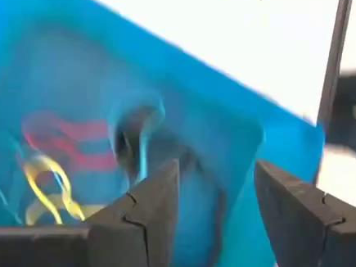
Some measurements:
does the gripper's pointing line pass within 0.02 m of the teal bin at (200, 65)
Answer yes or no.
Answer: no
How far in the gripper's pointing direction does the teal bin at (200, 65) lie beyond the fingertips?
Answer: Still 93 mm.
